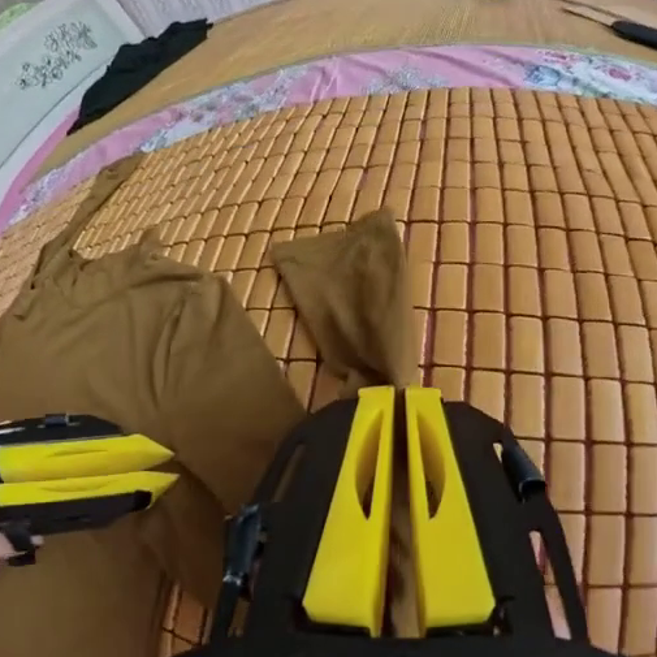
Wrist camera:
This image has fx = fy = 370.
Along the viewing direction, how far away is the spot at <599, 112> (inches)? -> roughly 11.5 in
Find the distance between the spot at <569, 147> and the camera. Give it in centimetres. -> roughly 27.3 cm
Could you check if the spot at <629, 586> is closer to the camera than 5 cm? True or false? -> false
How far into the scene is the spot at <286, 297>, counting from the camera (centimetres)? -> roughly 27.4 cm
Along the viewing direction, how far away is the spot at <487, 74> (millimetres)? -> roughly 378 mm
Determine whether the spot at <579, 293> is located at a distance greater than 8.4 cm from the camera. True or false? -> true
